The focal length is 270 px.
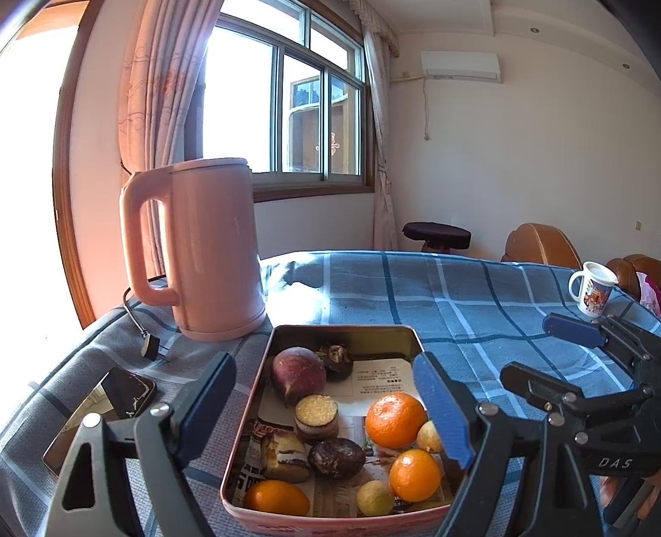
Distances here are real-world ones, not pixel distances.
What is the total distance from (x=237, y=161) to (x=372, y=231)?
7.657 feet

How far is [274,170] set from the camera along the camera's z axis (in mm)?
1403

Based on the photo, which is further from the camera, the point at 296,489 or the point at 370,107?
the point at 370,107

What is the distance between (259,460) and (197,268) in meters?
0.223

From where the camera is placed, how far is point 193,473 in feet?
0.430

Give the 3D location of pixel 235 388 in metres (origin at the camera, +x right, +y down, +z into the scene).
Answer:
(-0.091, 0.114, 0.223)

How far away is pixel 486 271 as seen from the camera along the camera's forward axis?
0.448m

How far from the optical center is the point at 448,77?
6.139 ft

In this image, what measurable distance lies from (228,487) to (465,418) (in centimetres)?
13.5

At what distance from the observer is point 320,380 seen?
0.684ft

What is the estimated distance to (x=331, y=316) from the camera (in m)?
0.366

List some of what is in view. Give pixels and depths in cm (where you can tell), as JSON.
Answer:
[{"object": "oval orange fruit", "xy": [276, 498], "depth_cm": 10.3}, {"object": "purple round fruit", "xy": [299, 374], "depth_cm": 20.1}, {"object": "white mug", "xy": [594, 290]}, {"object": "pink kettle", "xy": [193, 249], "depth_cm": 27.9}, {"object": "phone", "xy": [120, 395], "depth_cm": 18.0}, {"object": "pink metal tin", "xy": [262, 404], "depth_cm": 20.2}]

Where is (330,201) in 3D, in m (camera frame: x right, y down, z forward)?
(-0.002, -0.479, 1.838)

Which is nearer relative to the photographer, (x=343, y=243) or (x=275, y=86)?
(x=275, y=86)

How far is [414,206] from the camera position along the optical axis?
2508 mm

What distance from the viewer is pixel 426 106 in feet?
6.986

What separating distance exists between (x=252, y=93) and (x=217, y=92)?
241 millimetres

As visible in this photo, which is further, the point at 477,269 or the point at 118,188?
the point at 118,188
